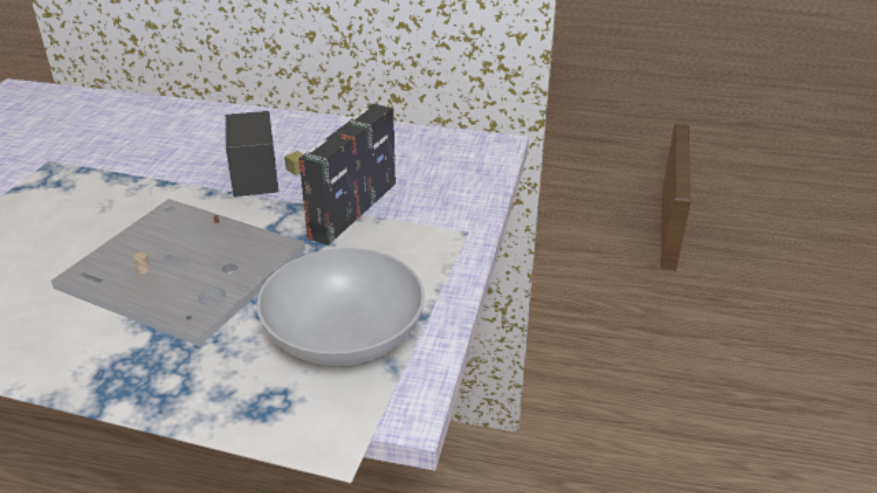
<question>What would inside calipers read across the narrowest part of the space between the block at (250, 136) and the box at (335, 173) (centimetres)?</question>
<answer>9.0</answer>
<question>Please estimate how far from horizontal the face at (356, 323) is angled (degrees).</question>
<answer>0</answer>
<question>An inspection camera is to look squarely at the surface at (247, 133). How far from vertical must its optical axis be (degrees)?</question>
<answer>0</answer>
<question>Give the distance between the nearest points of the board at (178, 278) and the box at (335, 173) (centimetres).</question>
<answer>1.8</answer>
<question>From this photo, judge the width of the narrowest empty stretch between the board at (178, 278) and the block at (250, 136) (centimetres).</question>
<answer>5.1</answer>
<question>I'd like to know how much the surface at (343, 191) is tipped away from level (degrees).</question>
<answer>90</answer>
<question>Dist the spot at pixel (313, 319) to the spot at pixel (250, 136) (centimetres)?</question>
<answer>29.2</answer>
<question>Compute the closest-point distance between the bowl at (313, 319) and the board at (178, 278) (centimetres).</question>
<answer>4.5</answer>
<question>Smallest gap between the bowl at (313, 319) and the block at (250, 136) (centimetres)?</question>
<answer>20.3</answer>
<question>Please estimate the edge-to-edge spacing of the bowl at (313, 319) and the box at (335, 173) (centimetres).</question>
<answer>7.2</answer>
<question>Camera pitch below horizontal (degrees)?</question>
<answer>36</answer>
